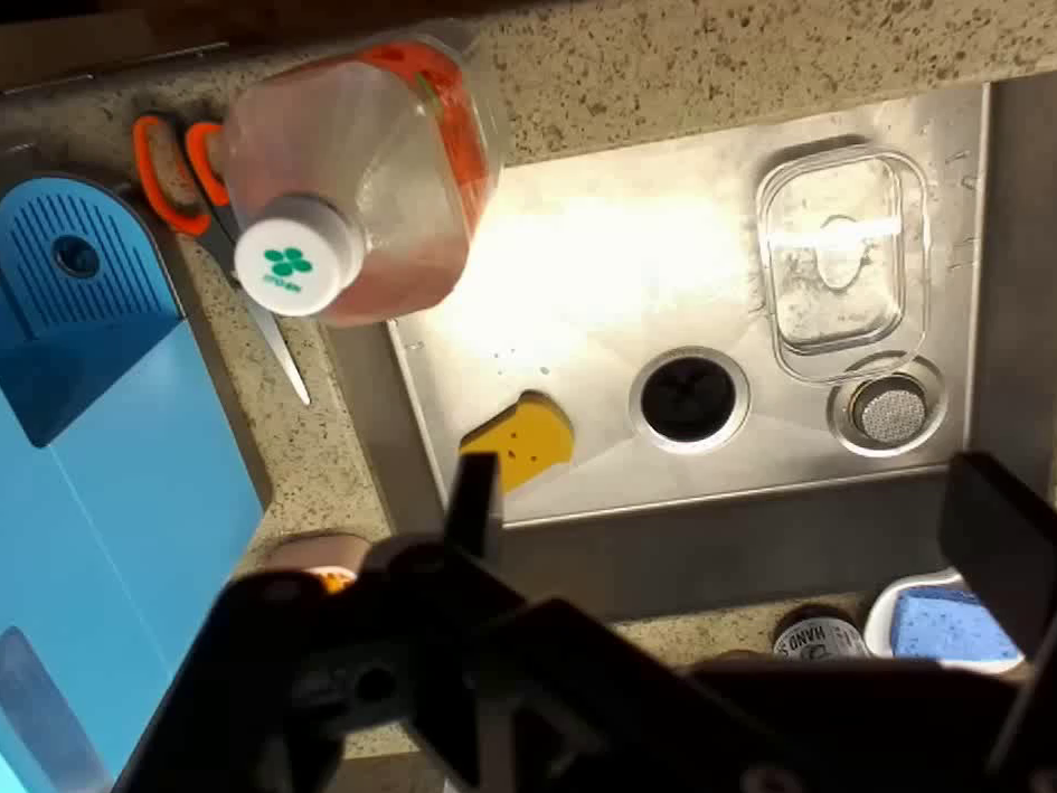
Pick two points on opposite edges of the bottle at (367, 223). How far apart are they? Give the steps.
Physical span ≈ 8.7 cm
Edges: (308, 63), (402, 314)
Span in the image = √((402 − 308)² + (314 − 63)²) = 268 px
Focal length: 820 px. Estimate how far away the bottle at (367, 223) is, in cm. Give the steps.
Distance from the camera = focal length × physical span / span in the image = 820 × 8.7 / 268 = 26.6 cm
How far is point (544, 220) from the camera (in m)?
0.68
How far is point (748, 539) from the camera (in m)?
0.76
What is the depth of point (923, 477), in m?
0.79
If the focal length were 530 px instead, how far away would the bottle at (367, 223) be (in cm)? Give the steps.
Distance from the camera = focal length × physical span / span in the image = 530 × 8.7 / 268 = 17.2 cm
